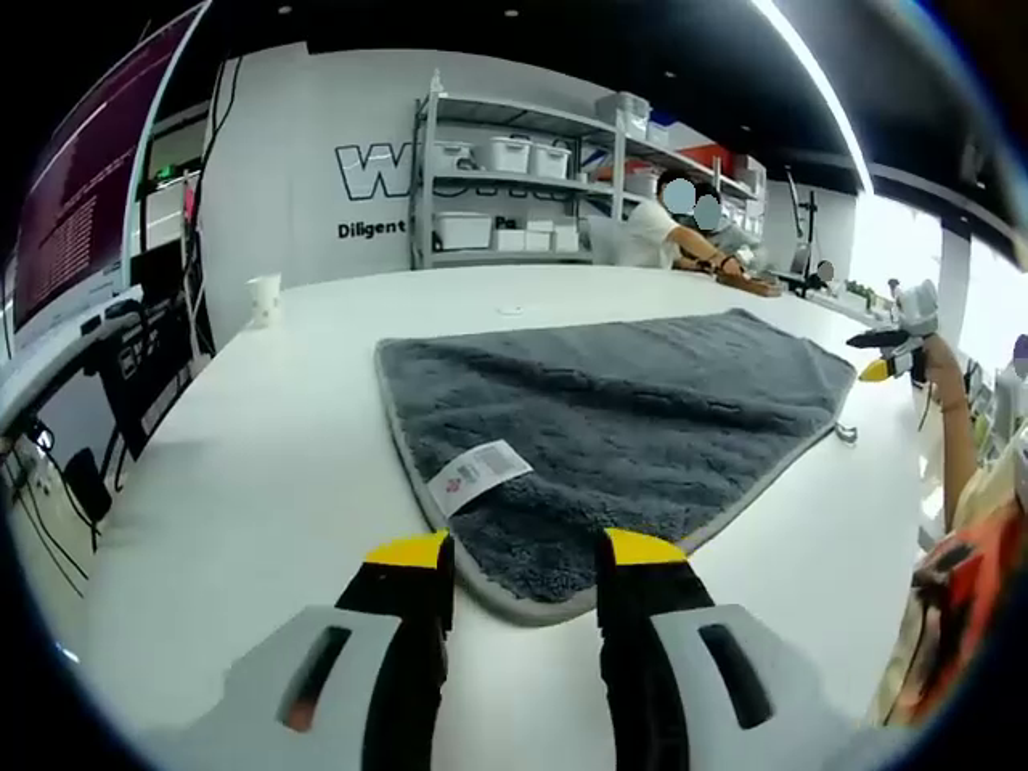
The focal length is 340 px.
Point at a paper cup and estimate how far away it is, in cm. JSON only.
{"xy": [264, 297], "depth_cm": 43.4}
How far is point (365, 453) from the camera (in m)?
0.203
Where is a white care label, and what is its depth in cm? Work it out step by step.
Pixel: (477, 473)
Endpoints: (434, 502), (514, 451)
Span in pixels = sqrt((514 - 434)^2 + (502 - 451)^2) = 95 px
Physical span ≈ 5.2 cm
Depth = focal length * physical span / span in pixels = 340 * 5.2 / 95 = 18.6 cm
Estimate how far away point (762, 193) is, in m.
3.505
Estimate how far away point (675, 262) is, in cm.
156.3
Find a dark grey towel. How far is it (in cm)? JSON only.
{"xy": [627, 400], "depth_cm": 25.4}
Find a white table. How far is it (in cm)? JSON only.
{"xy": [259, 468], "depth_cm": 17.5}
